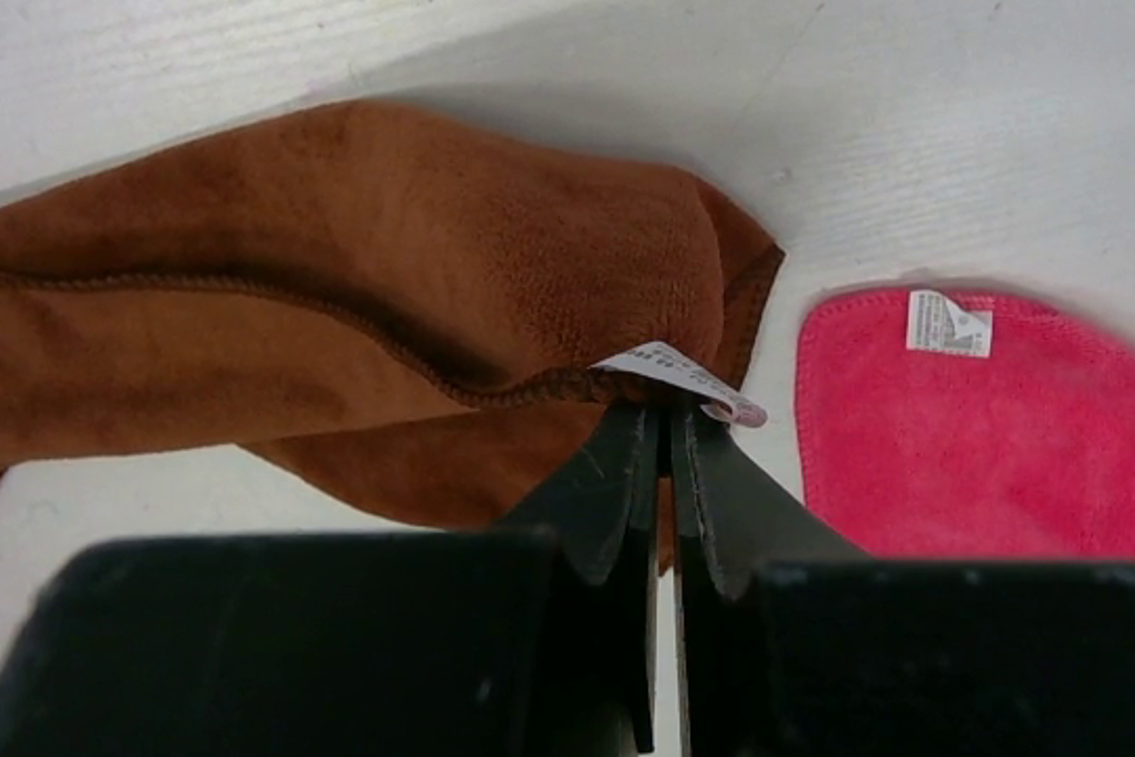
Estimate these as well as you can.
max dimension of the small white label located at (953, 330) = 0.025 m.
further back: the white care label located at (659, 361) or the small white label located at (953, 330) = The small white label.
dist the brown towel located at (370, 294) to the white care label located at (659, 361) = 0.153 m.
